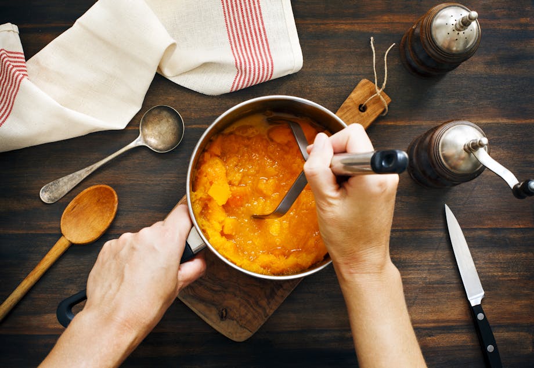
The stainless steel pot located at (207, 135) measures eighteen centimetres across.
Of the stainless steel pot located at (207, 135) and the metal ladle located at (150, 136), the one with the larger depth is the metal ladle.
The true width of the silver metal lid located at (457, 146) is five centimetres.
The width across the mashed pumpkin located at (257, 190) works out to seventeen centimetres.
